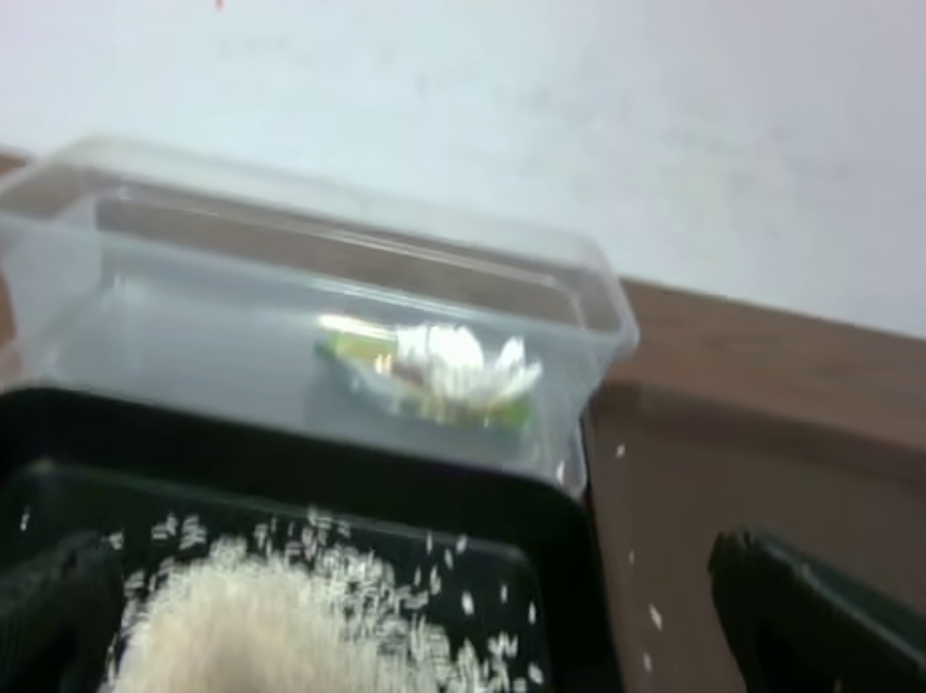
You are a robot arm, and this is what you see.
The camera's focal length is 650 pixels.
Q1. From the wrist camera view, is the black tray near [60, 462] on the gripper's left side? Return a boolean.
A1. True

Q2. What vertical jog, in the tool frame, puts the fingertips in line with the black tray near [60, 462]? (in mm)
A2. Down by 114 mm.

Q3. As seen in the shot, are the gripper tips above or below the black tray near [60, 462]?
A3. Below.

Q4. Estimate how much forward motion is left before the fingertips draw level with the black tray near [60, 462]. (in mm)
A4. 173 mm.

